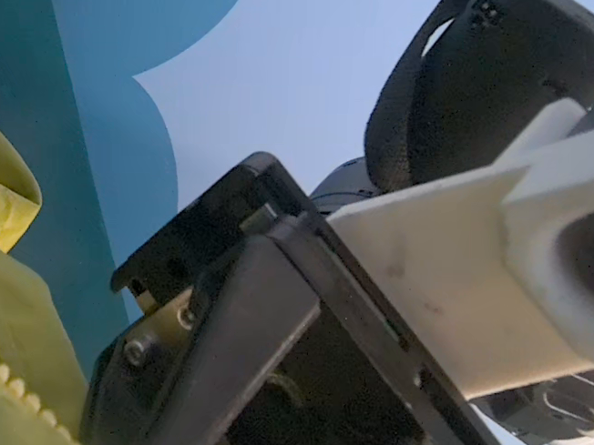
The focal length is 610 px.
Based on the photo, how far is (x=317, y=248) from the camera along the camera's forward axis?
0.475 ft

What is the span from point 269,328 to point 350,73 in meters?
0.70

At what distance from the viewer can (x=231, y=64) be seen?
30.87 inches

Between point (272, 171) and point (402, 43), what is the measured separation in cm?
68.2

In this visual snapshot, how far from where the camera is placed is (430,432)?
0.448ft

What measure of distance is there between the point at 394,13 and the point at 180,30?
0.26 metres

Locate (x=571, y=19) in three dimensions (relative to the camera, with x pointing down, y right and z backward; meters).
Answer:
(-0.055, 0.073, -0.202)

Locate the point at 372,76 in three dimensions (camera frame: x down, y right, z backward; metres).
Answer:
(-0.167, 0.081, -0.799)

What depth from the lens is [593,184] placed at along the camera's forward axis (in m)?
0.10

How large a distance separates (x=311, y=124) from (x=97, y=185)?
0.28 metres

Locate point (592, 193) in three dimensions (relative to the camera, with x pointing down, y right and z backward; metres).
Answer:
(-0.005, 0.039, -0.105)

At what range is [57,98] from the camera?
0.66 meters

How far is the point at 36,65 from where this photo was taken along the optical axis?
60.7 centimetres

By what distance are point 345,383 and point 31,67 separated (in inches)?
22.10

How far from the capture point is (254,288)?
13.0cm

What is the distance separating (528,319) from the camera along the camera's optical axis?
0.14m

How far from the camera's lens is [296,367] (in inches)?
5.64
